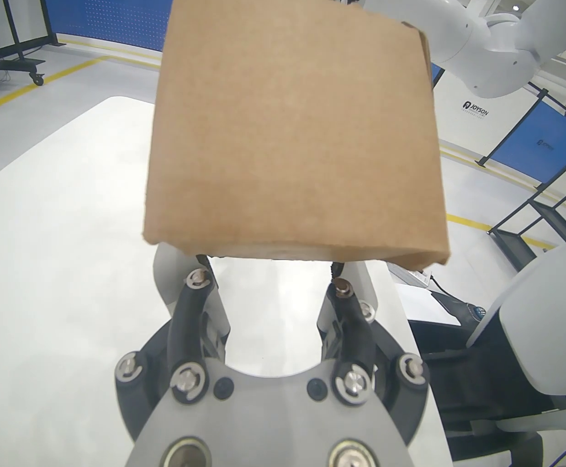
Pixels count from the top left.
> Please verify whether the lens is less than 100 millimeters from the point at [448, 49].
no
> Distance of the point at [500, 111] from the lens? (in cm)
271.7 centimeters
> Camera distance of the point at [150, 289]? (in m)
0.226 meters
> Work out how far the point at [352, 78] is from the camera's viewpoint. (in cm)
6.6 centimeters
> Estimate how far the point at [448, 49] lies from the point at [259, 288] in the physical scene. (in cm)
38.6 centimeters
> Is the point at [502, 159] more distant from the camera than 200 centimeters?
yes
